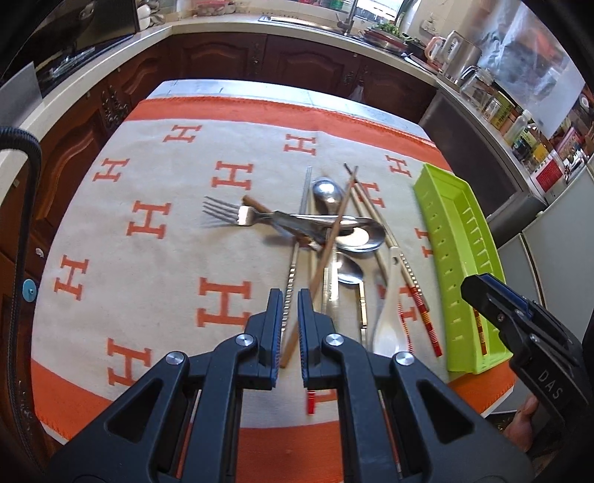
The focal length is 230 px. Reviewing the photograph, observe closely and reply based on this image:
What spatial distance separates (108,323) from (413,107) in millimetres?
1211

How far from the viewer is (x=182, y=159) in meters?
0.259

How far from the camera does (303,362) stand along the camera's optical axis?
74 mm

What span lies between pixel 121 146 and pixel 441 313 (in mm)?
491

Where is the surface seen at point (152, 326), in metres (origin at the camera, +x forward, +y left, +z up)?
(0.158, 0.118, -0.079)

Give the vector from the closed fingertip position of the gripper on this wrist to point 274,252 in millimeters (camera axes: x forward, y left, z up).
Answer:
(90, 16, 16)

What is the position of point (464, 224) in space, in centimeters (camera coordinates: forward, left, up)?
(31.2, -30.1, 1.5)

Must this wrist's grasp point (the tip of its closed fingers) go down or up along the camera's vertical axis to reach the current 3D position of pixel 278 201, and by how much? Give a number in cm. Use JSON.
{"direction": "up", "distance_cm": 7.1}

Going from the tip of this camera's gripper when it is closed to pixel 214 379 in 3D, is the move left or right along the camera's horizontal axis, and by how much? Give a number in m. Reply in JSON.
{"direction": "left", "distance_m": 0.024}

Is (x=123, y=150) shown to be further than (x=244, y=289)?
Yes

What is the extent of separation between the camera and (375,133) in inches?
15.67

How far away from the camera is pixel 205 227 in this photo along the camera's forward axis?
218mm

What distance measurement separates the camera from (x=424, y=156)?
406 millimetres

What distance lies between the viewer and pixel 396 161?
35.8 centimetres

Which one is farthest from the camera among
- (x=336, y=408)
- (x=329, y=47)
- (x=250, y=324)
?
(x=329, y=47)

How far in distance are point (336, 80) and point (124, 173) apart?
2.749 feet

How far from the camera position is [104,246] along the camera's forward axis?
0.179m

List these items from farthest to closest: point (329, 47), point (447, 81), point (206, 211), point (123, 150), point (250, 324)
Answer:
point (447, 81), point (329, 47), point (123, 150), point (206, 211), point (250, 324)

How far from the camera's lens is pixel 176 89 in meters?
0.362

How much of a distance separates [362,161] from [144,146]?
12.90 inches

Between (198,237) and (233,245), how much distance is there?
1.45 inches

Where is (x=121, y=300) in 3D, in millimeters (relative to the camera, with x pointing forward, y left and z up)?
(160, 155, -61)

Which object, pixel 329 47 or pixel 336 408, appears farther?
pixel 329 47

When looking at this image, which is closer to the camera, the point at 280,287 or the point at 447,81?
the point at 280,287

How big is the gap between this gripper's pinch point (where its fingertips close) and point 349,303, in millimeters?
101

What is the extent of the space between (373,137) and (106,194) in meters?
0.440

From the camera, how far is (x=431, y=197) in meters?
0.277
